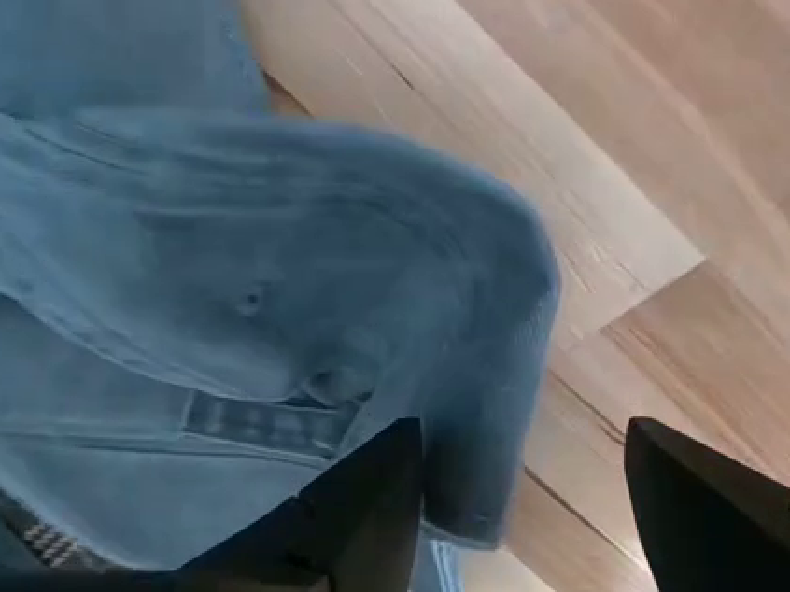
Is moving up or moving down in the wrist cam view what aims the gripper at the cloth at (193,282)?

up

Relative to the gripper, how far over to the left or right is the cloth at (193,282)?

left 3.0 inches

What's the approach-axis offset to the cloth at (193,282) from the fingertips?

1.7 inches

